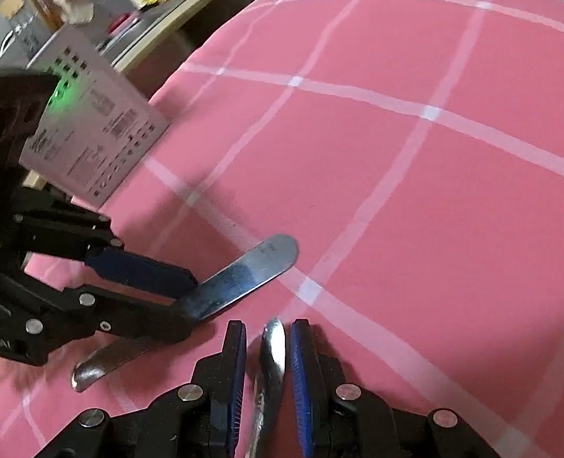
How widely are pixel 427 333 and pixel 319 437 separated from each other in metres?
0.057

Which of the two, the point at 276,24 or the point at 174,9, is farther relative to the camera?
the point at 174,9

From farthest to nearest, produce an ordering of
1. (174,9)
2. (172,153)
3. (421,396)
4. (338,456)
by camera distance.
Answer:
(174,9) > (172,153) > (421,396) > (338,456)

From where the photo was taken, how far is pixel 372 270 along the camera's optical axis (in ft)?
0.421

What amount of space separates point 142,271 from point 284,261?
0.267ft

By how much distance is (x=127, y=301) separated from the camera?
13.9 cm

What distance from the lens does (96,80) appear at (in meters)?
0.224

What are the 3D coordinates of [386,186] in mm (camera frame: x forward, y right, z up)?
(148, 49, 20)

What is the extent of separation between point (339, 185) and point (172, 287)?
0.106 m

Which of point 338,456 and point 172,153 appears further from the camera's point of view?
point 172,153

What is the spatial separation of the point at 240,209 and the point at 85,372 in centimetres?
14.7

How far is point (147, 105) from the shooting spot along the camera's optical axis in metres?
0.271

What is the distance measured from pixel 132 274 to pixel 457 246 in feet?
0.537

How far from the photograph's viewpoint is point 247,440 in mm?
110

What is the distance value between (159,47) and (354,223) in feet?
2.245

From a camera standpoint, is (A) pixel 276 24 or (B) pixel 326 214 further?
(A) pixel 276 24

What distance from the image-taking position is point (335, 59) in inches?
8.13

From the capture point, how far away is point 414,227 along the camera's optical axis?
0.129 m

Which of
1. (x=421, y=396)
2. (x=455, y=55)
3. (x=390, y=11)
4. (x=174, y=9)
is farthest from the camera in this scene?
(x=174, y=9)

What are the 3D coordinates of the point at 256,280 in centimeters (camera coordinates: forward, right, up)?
(15.5, -1.2, -2.5)

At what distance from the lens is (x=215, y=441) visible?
62mm

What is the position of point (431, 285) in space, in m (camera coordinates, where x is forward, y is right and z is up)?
(0.112, 0.057, -0.021)

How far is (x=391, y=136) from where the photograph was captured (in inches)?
6.25
